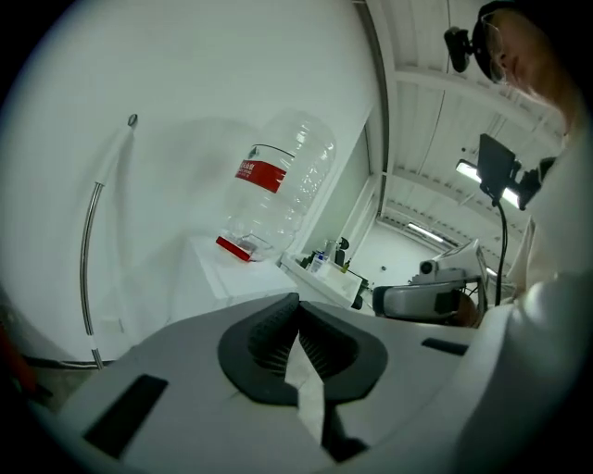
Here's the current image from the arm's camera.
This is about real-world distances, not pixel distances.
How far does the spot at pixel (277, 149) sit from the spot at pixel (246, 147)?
Approx. 215 mm.

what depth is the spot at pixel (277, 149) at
Approx. 301 mm.

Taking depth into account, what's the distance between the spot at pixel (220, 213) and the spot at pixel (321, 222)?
Approx. 1196 mm.

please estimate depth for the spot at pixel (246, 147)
Approx. 433 mm.

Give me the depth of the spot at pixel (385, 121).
Approx. 1409 mm.

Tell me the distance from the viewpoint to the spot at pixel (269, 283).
Approx. 372 mm.

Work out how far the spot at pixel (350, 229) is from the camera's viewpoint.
Approx. 2573 mm.

